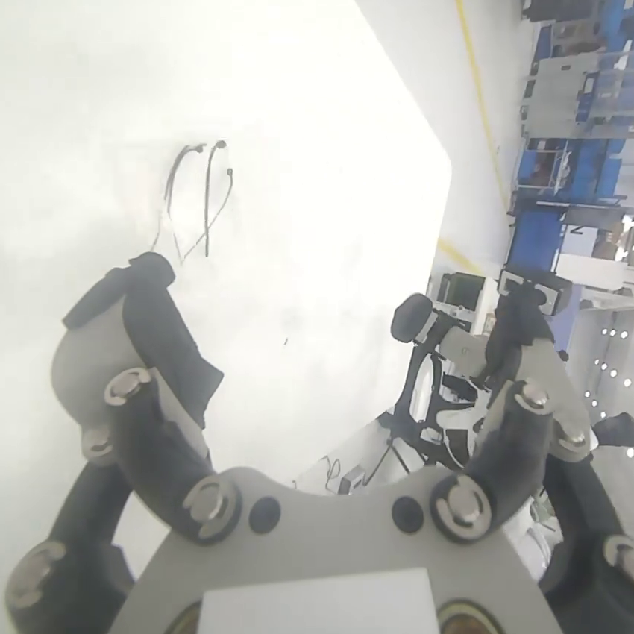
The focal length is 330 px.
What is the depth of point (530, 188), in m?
5.448
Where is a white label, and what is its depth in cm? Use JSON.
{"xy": [368, 623], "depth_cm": 4.4}
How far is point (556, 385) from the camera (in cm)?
8.8
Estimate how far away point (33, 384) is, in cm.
19.5
